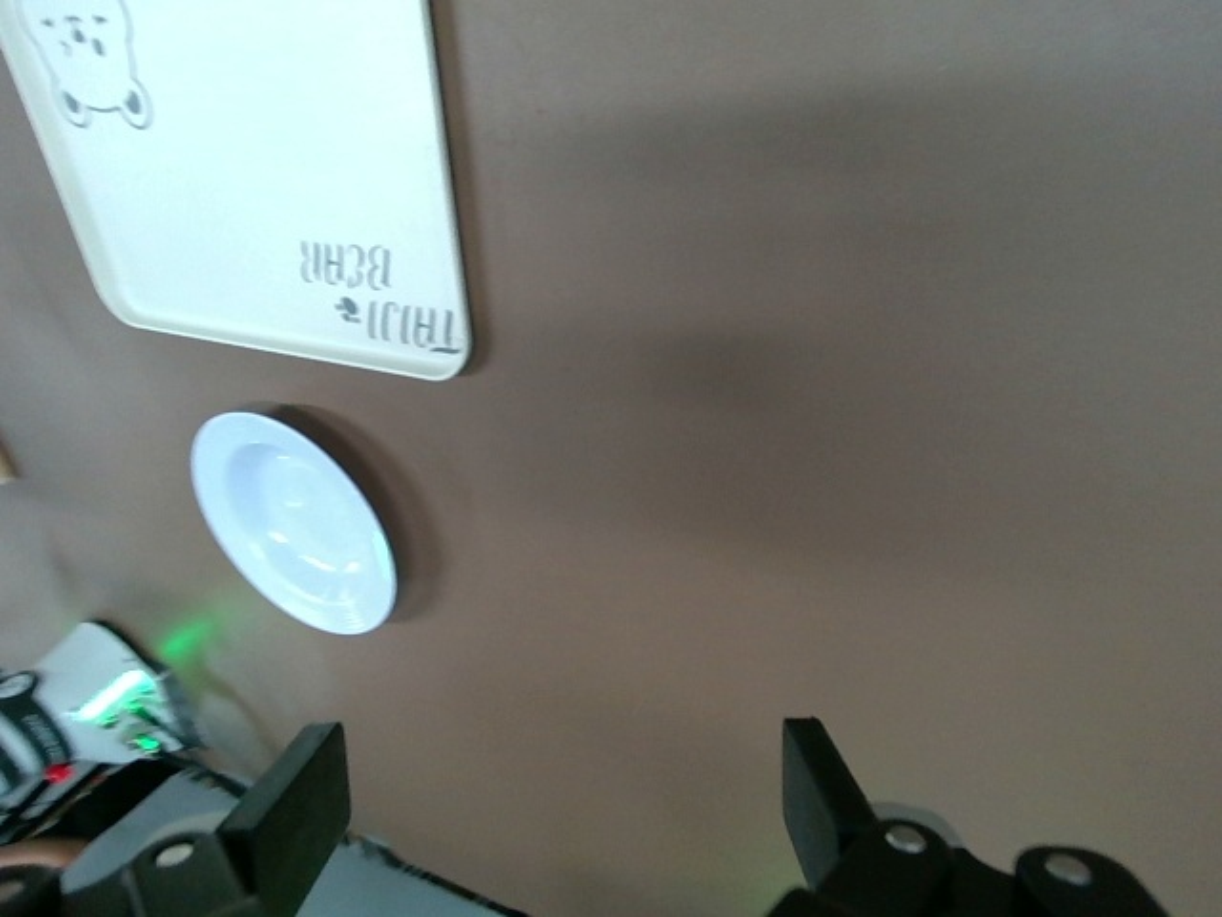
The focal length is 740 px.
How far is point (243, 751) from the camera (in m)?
0.99
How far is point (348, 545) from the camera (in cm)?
63.9
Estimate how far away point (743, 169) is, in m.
0.36
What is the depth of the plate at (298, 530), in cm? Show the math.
Physical size ≈ 21.9 cm
Edges: (207, 422), (380, 624)
Size in pixels = √((380 − 207)² + (624 − 422)²) = 266 px
Depth = focal length × physical size ÷ size in pixels = 740 × 21.9 ÷ 266 = 60.9 cm
